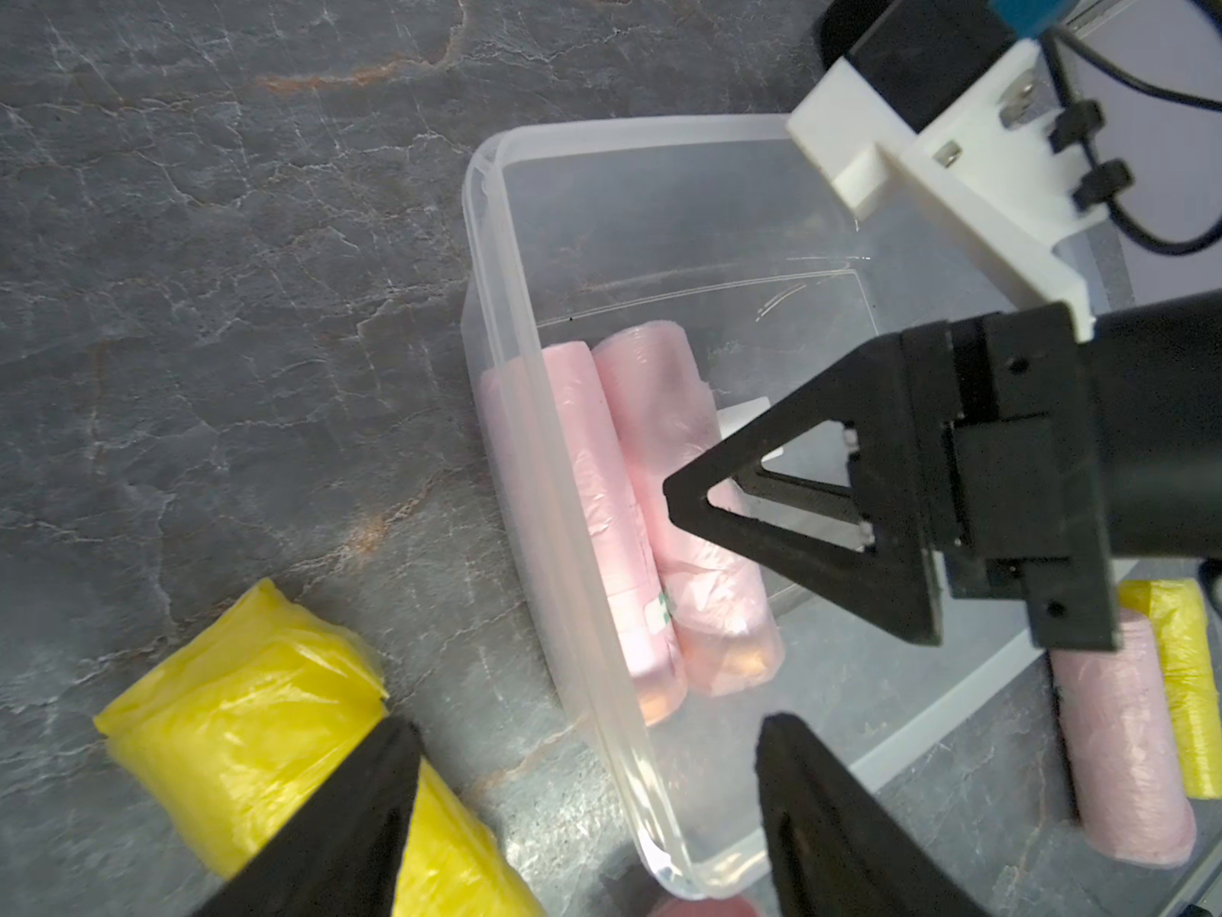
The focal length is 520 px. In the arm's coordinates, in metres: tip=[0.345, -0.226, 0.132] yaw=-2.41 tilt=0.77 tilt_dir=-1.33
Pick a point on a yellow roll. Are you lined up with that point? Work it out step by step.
Yellow roll: pixel (253, 732)
Where the gripper would land if it went straight down: (453, 648)
Gap right in the picture ~ -0.060 m
Gap up in the picture ~ -0.010 m
Picture right, in the arm's axes = (cos(yaw), sin(yaw)) = (cos(-2.41), sin(-2.41)) = (-0.744, -0.668)
Picture up, in the arm's axes = (-sin(yaw), cos(yaw)) = (0.668, -0.744)
Move = gap right * picture right + gap up * picture up = -0.060 * (-0.744, -0.668) + (-0.010) * (0.668, -0.744) = (0.038, 0.048) m
Goal = tip + move = (0.345, -0.226) + (0.038, 0.048) = (0.383, -0.178) m
Distance to move = sqrt(0.038**2 + 0.048**2) = 0.061 m
Lined up (within 0.02 m)? 0.061 >= 0.02, so no
